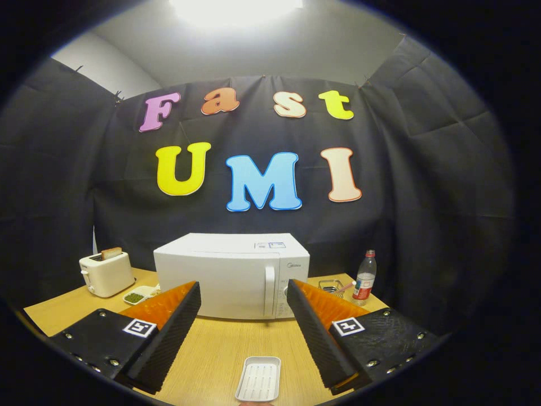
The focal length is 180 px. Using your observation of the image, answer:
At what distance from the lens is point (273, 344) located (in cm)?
31.7

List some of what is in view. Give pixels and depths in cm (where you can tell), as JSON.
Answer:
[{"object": "cream toaster", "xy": [106, 273], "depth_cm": 40.9}, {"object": "small white ridged tray", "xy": [258, 378]}, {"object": "small wire basket", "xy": [330, 287]}, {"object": "wooden table", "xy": [218, 349]}, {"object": "white microwave", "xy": [231, 274], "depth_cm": 40.9}, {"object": "plastic bottle", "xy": [364, 277], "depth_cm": 46.8}]

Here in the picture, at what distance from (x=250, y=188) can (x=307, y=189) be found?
0.27 metres

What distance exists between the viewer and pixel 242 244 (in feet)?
1.71

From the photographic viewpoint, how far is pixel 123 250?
77.0 centimetres

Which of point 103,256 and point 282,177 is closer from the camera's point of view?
point 103,256

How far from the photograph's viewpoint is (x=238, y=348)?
29.9 cm

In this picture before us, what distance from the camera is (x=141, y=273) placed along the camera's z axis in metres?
0.70

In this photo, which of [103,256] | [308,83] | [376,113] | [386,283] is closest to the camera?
[103,256]

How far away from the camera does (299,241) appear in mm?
818

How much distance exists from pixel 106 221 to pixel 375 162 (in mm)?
1539

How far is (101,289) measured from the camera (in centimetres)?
36.1

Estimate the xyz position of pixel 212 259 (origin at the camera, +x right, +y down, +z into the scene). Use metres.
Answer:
(-0.136, 0.156, 0.406)

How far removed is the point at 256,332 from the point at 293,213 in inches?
23.43

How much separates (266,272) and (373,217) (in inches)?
24.43

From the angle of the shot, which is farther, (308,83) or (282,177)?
(308,83)

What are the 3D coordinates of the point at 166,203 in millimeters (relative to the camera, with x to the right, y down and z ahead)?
(-531, -3, 842)

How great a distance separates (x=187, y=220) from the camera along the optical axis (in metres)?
0.84
